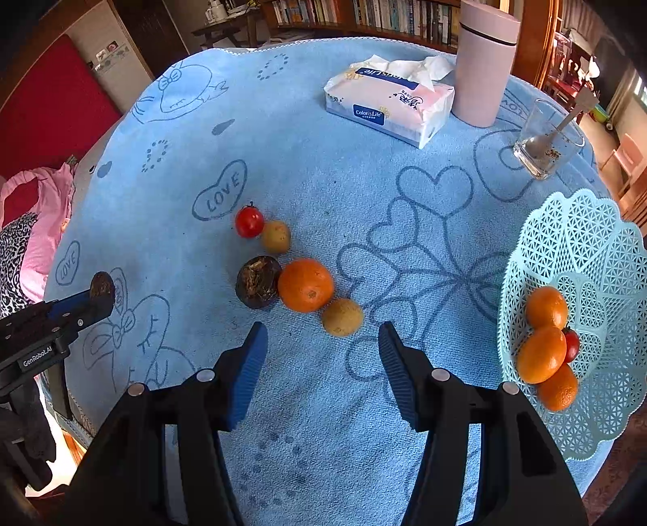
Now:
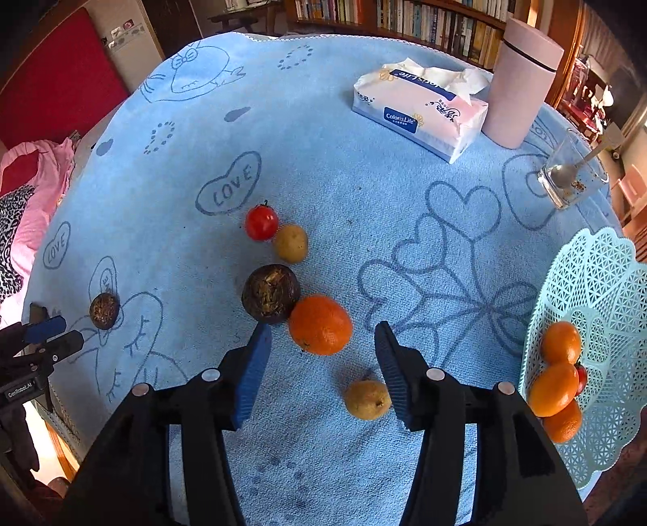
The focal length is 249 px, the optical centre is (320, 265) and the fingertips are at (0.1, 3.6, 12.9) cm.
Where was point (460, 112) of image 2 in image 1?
[423, 99]
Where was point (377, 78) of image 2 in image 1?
[344, 78]
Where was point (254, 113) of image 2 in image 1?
[238, 124]
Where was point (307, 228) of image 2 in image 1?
[290, 222]
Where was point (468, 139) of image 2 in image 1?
[435, 123]
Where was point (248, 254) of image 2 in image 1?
[240, 250]
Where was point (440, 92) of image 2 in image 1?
[404, 83]
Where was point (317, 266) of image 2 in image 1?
[300, 254]
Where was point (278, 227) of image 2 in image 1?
[264, 224]
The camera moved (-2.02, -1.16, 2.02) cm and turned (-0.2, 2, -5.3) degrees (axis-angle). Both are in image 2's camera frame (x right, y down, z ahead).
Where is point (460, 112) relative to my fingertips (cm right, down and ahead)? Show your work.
In image 1: (423, 99)
Lens distortion: too large to triangulate
Estimated depth: about 16.5 cm
Right of the camera: about 12.5 cm
Down from the camera: about -13.6 cm
From the fingertips = (right, down, depth) - fingertips = (12.5, -13.6, 16.5) - (0.1, 3.6, 12.9) = (12.4, -17.2, 3.6) cm
Would closing now pinch that exact spot? no
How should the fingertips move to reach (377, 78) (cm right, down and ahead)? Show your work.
In image 1: (344, 78)
Lens distortion: too large to triangulate
Estimated depth: about 19.6 cm
Right of the camera: about 5.7 cm
Down from the camera: about -19.0 cm
From the fingertips = (right, down, depth) - fingertips = (5.7, -19.0, 19.6) - (0.1, 3.6, 12.9) = (5.6, -22.6, 6.7) cm
Would closing now pinch that exact spot? no
